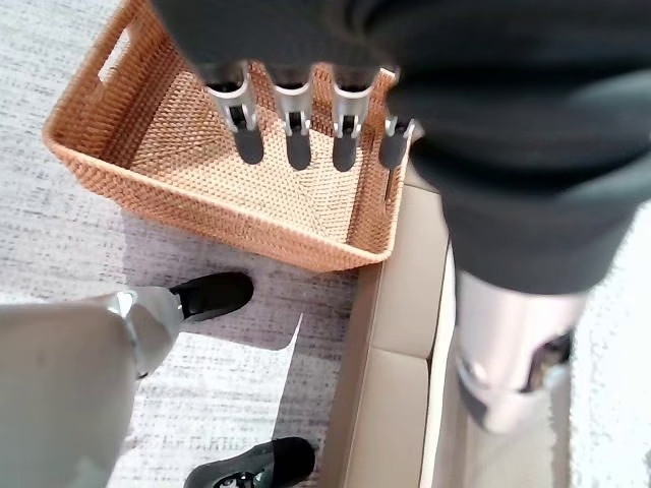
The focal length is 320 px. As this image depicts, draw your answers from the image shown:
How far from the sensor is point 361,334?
0.43 meters

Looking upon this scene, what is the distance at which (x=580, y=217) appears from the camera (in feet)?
0.22

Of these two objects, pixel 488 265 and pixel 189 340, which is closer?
pixel 488 265

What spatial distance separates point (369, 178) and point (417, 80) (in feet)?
1.74

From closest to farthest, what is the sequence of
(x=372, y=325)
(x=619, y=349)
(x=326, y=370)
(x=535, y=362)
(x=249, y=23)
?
(x=249, y=23) → (x=535, y=362) → (x=619, y=349) → (x=372, y=325) → (x=326, y=370)

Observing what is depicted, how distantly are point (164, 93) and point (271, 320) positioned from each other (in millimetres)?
430

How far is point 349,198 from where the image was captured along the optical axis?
0.58 m

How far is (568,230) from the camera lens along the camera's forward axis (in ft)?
0.23

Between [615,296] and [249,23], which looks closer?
[249,23]

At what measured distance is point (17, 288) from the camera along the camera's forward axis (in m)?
0.49

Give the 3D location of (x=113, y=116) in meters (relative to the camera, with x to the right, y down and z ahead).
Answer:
(-0.305, -0.203, 0.444)

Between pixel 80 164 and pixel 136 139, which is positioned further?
pixel 136 139

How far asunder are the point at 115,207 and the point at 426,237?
53.5 centimetres

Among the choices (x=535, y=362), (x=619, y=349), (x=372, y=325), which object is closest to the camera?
(x=535, y=362)

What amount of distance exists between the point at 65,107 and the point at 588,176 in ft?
1.55

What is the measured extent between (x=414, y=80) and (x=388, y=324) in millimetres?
374

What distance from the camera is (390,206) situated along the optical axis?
47.0 cm

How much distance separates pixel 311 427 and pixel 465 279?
549 mm

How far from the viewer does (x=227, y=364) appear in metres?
0.56

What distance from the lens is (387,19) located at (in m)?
0.06

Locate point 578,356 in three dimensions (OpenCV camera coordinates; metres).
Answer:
(0.228, 0.088, 0.298)

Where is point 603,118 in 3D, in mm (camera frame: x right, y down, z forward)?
(46, -25, 54)

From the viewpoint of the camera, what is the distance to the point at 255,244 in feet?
1.54
